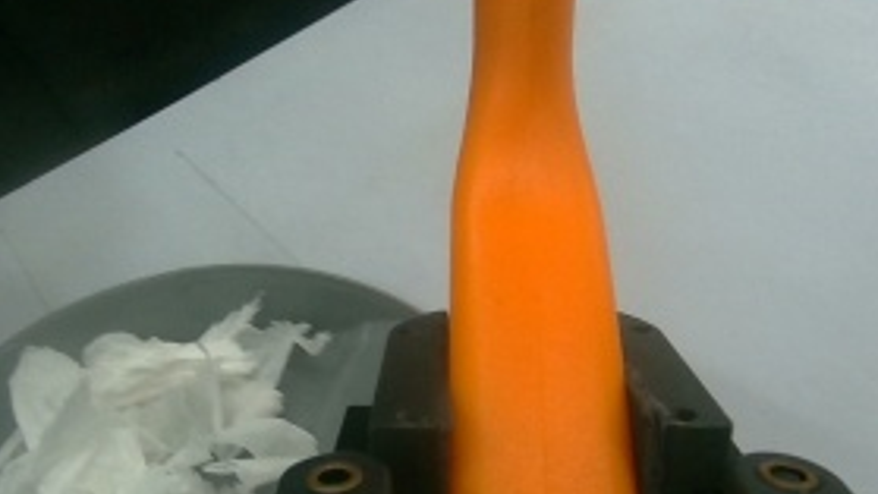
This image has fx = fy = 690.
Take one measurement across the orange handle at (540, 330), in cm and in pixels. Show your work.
Physical size ≈ 2.2 cm
Edges: (454, 330), (618, 330)
Apparent size = 618 - 454 = 164 px
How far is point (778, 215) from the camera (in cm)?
24.8
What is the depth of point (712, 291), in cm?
23.3
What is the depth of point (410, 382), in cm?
8.7
